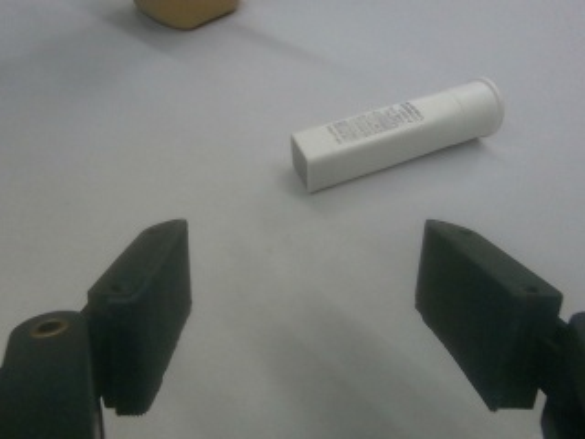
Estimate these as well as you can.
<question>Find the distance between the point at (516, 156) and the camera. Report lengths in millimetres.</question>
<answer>183 millimetres</answer>
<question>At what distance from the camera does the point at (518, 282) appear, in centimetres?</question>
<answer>7.1 centimetres</answer>
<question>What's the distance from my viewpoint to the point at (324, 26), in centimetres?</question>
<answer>26.3 centimetres</answer>
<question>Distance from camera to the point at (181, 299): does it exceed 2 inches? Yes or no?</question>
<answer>yes</answer>
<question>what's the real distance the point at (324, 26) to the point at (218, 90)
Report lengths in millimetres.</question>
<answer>94 millimetres</answer>
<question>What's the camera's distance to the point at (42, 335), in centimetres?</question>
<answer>6.0 centimetres</answer>
